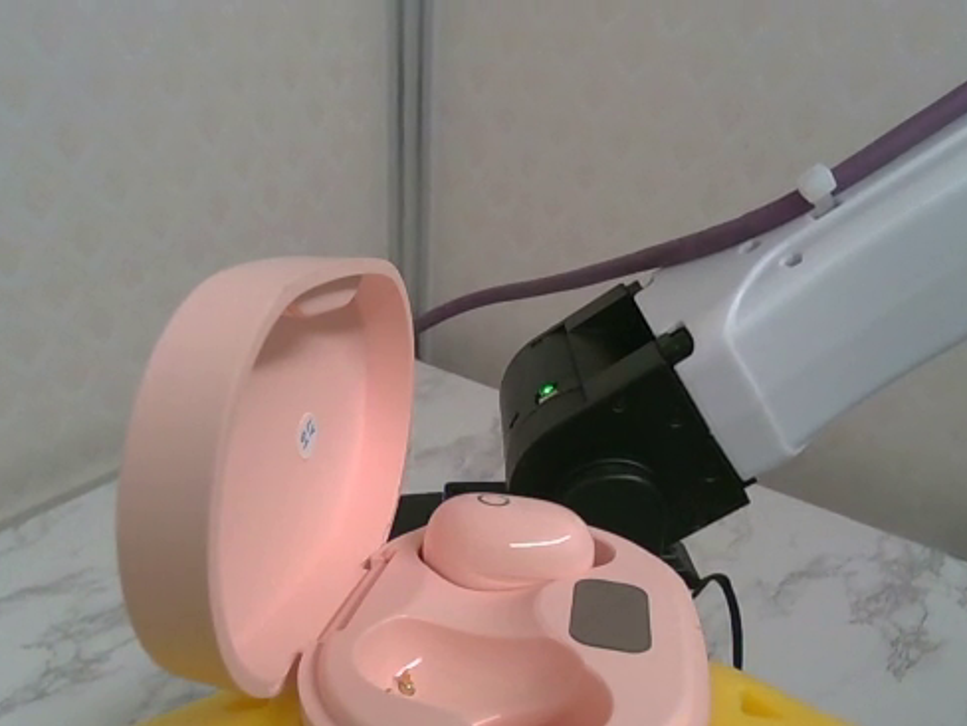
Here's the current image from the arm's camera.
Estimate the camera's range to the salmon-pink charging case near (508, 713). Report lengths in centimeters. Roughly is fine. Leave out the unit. 8
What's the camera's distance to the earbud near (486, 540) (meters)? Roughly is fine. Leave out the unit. 0.09
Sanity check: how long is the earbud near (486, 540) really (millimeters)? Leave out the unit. 21
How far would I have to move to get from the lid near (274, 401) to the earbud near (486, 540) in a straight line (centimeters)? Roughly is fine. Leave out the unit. 3
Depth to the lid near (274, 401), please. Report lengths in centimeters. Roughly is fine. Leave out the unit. 8
